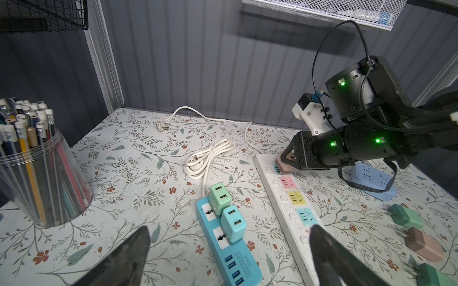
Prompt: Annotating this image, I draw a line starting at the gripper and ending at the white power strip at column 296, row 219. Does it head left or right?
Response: Right.

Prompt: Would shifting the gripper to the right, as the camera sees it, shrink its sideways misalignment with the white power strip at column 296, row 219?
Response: Yes.

